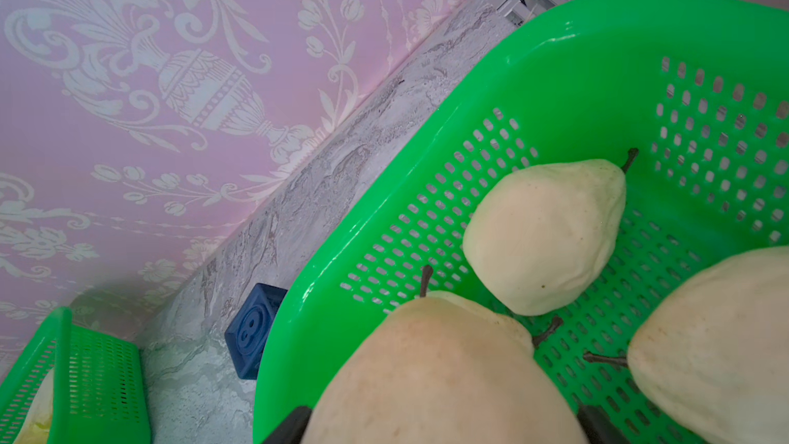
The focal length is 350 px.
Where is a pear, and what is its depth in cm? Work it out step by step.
Pixel: (545, 221)
Opposite edges: (464, 252), (618, 226)
Apparent size = √((618 - 464)² + (252 - 226)²) = 156 px
Physical size ≈ 7.4 cm
Depth = focal length · physical size / apparent size = 350 · 7.4 / 156 = 16.6 cm
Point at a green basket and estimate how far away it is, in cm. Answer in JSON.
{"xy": [776, 111], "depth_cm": 11.8}
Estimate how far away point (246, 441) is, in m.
0.322
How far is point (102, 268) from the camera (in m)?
0.466
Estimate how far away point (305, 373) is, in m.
0.193
